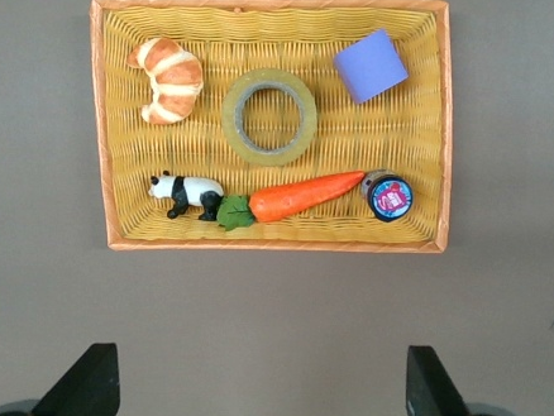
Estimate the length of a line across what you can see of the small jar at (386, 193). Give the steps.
Physical size ≈ 4.5 cm
Edges: (370, 204), (405, 182)
Apparent size = √((405 - 370)² + (204 - 182)²) = 41 px
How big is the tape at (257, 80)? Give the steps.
Physical size ≈ 11.1 cm
Edges: (269, 68), (269, 165)
Apparent size = 165 - 68 = 97 px
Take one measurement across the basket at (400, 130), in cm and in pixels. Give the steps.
Physical size ≈ 39.7 cm
Edges: (98, 125), (450, 125)
Apparent size = 450 - 98 = 352 px
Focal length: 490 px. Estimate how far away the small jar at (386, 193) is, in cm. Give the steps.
Depth = focal length · physical size / apparent size = 490 · 4.5 / 41 = 53.8 cm
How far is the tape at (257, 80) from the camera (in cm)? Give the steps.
Depth = focal length · physical size / apparent size = 490 · 11.1 / 97 = 56.1 cm
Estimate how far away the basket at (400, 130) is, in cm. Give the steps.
Depth = focal length · physical size / apparent size = 490 · 39.7 / 352 = 55.3 cm
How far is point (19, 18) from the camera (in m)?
0.60
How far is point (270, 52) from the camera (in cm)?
60.0
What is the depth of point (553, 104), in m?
0.60
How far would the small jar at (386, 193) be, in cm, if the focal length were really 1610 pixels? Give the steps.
Depth = focal length · physical size / apparent size = 1610 · 4.5 / 41 = 176.7 cm
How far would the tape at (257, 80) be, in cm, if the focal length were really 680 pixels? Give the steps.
Depth = focal length · physical size / apparent size = 680 · 11.1 / 97 = 77.8 cm
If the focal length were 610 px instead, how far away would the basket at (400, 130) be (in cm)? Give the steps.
Depth = focal length · physical size / apparent size = 610 · 39.7 / 352 = 68.8 cm
